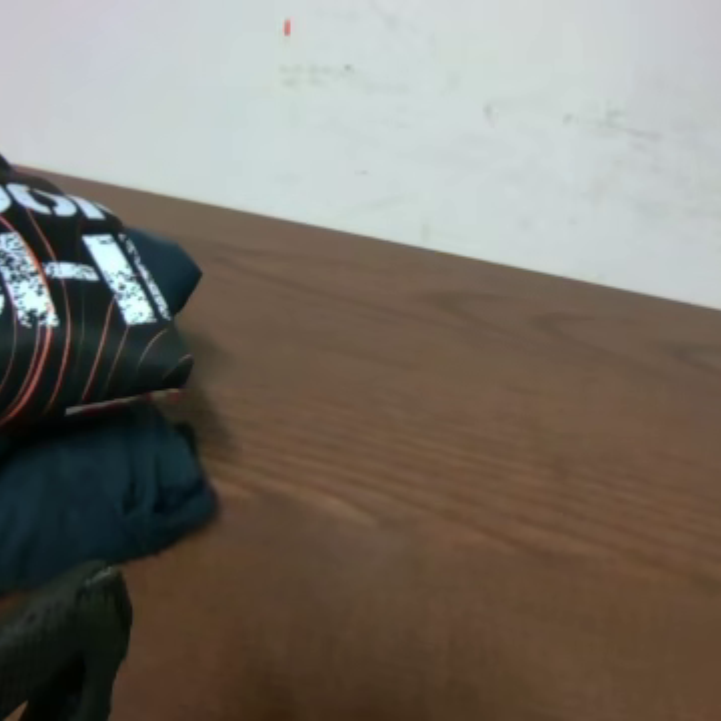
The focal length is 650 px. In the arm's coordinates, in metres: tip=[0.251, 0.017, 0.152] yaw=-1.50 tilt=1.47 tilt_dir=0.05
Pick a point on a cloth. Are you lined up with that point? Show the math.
Cloth: pixel (77, 493)
Going straight down, the gripper lands: below the image
Gap right in the image ~ -0.118 m
Gap up in the image ~ 0.120 m
Image right, in the arm's axes = (cos(yaw), sin(yaw)) = (cos(-1.50), sin(-1.50)) = (0.071, -0.997)
Image up, in the arm's axes = (-sin(yaw), cos(yaw)) = (0.997, 0.071)
Move = gap right * image right + gap up * image up = -0.118 * (0.071, -0.997) + 0.120 * (0.997, 0.071) = (0.111, 0.126) m
Goal = tip + move = (0.251, 0.017) + (0.111, 0.126) = (0.362, 0.143) m
Length of the move = sqrt(0.111**2 + 0.126**2) = 0.168 m
Lined up (within 0.02 m)? 0.168 >= 0.02, so no
